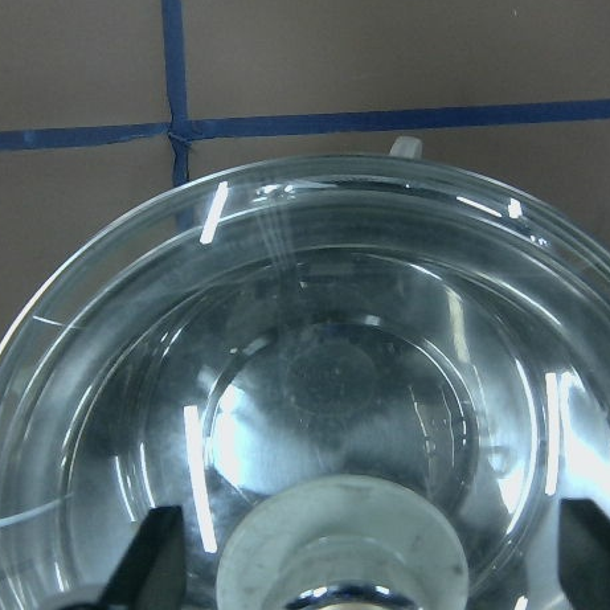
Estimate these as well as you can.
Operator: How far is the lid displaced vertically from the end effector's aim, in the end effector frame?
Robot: Up by 0.6 centimetres
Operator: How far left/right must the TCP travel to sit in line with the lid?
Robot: Left by 0.5 centimetres
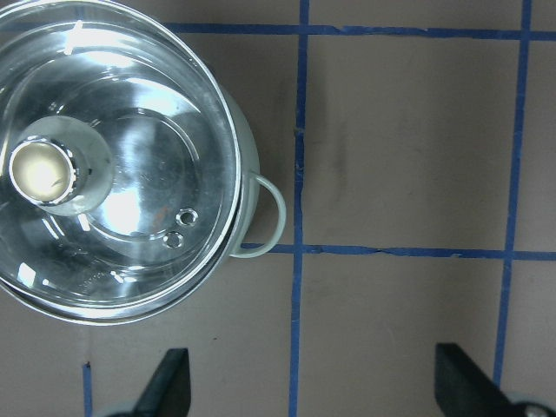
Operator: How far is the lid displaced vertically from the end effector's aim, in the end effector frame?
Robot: Up by 6.7 centimetres
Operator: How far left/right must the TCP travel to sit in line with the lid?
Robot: Left by 13.6 centimetres
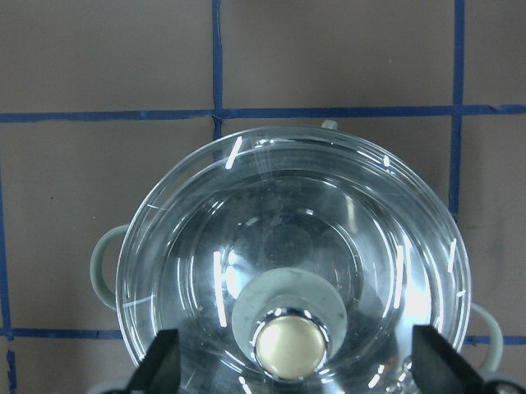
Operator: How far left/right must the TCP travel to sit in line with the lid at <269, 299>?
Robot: Left by 1.0 centimetres
